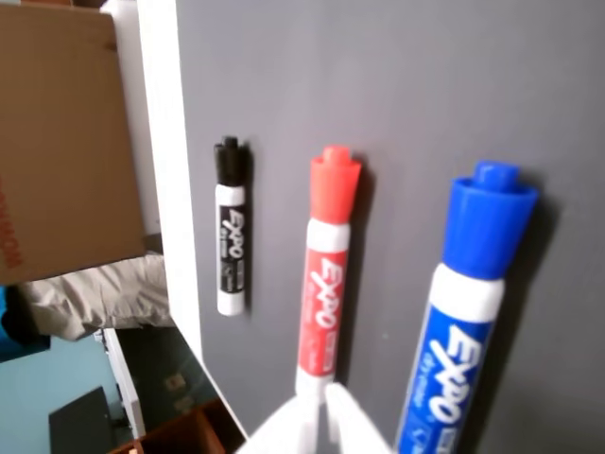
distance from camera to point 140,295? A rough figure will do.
About 120 centimetres.
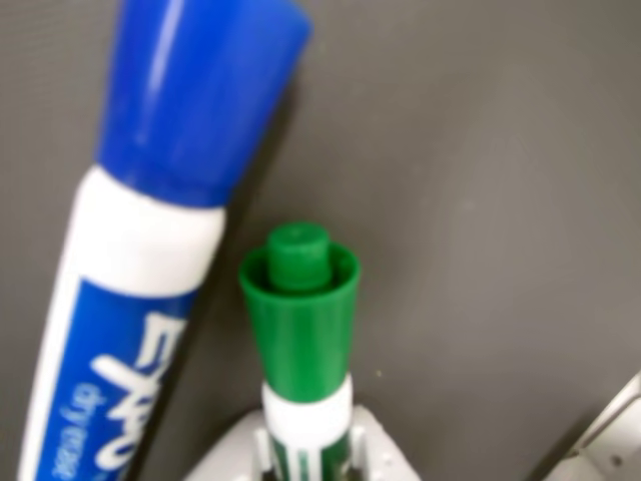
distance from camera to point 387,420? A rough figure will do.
About 10 centimetres.
